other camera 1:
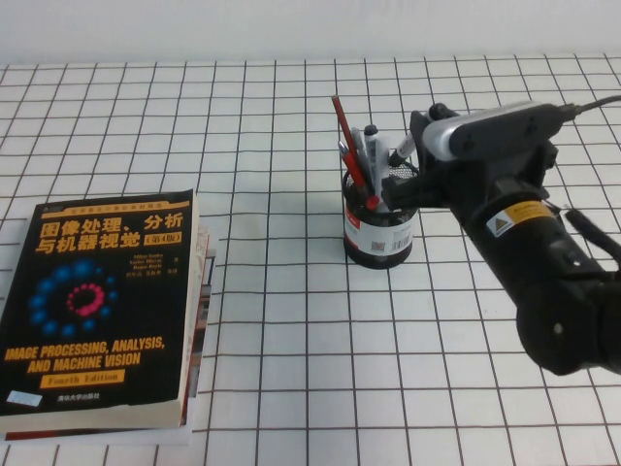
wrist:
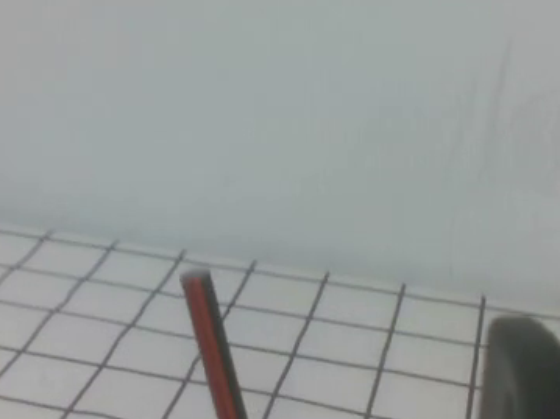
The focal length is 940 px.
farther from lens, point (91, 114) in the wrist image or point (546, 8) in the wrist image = Point (91, 114) in the wrist image.
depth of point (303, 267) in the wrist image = 608 millimeters.
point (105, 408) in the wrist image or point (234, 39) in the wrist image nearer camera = Point (105, 408) in the wrist image.
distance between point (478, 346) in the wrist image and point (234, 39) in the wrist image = 225 millimeters.
